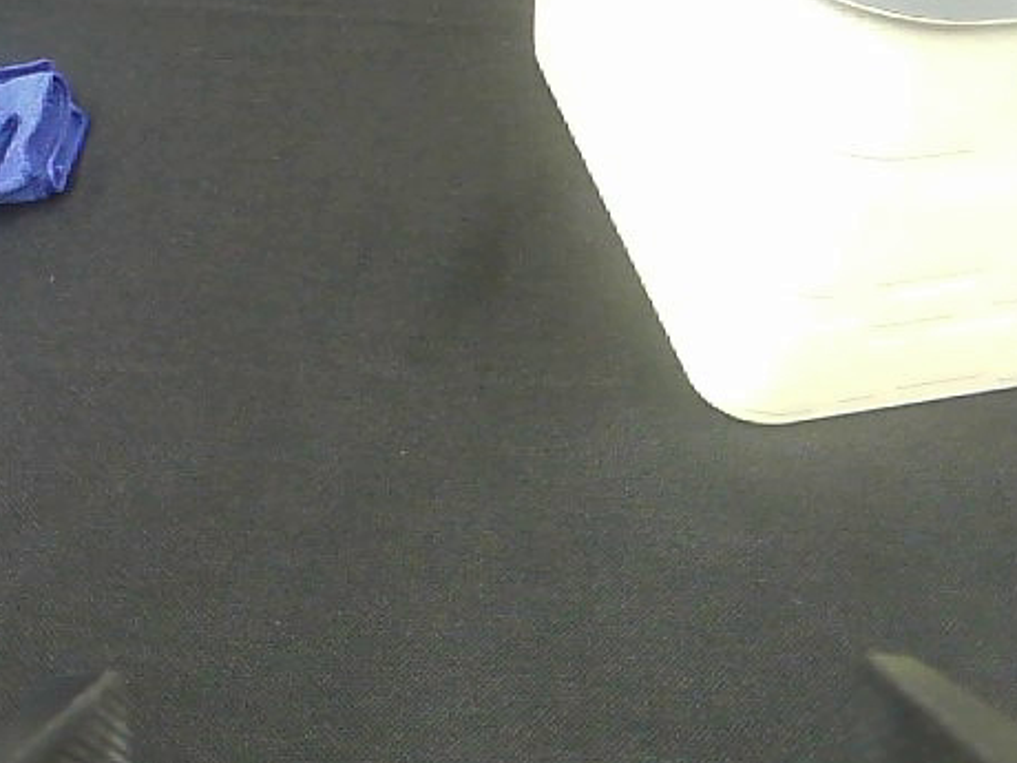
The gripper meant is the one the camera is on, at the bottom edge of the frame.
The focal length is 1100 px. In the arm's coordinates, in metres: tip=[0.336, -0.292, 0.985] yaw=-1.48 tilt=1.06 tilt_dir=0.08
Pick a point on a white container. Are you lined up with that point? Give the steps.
White container: pixel (878, 175)
Going straight down, the gripper lands: below the image
Offset right in the image ≈ 0.126 m
Offset up in the image ≈ 0.222 m
Image right, in the arm's axes = (cos(yaw), sin(yaw)) = (cos(-1.48), sin(-1.48)) = (0.091, -0.996)
Image up, in the arm's axes = (-sin(yaw), cos(yaw)) = (0.996, 0.091)
Move = offset right × image right + offset up × image up = 0.126 × (0.091, -0.996) + 0.222 × (0.996, 0.091) = (0.233, -0.105) m
Goal = tip + move = (0.336, -0.292) + (0.233, -0.105) = (0.569, -0.397) m
Length of the move = √(0.233² + (-0.105)²) = 0.256 m
Lined up (within 0.02 m)? 0.256 ≥ 0.02, so no
